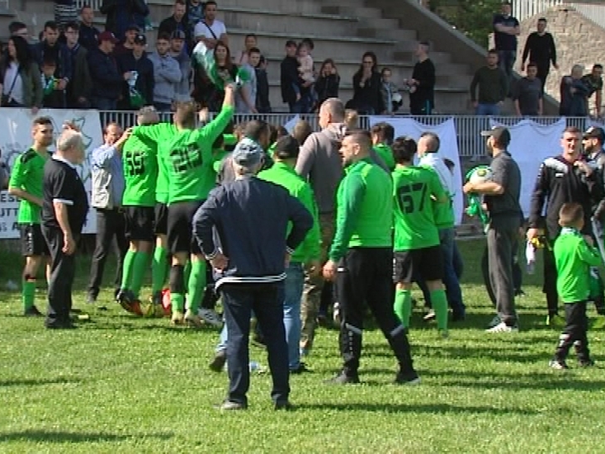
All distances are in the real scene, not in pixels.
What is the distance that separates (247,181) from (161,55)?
40.8 feet

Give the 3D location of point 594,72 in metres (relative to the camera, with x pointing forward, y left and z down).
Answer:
(31.74, -6.51, -3.45)

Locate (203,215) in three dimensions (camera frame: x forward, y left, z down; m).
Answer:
(9.70, 0.67, -0.08)

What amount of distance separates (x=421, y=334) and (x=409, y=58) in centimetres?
1761

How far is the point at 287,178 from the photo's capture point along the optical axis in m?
11.1

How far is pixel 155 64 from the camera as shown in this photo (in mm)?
21785

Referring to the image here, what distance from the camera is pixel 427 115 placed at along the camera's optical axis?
25.0 m

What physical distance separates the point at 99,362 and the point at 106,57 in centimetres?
985

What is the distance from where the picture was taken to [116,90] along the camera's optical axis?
21.1 metres

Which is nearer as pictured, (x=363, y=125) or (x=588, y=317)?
(x=588, y=317)

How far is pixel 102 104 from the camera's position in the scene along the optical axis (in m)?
21.0

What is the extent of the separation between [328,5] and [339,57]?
2169 millimetres

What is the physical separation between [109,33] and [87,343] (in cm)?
953

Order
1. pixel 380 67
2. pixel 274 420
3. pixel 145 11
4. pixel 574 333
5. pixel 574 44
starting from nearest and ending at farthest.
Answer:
pixel 274 420
pixel 574 333
pixel 145 11
pixel 380 67
pixel 574 44

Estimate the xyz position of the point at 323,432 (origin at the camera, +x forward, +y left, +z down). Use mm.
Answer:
(9281, -134, 1337)

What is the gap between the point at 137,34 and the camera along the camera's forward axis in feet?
71.1

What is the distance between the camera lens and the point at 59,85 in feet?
66.9

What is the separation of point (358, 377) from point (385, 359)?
122cm

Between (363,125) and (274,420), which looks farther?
(363,125)

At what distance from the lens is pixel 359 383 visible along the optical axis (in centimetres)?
1106

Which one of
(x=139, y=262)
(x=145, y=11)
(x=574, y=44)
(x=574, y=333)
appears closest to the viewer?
(x=574, y=333)

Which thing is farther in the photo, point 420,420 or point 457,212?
point 457,212

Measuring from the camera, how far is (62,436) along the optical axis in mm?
9119
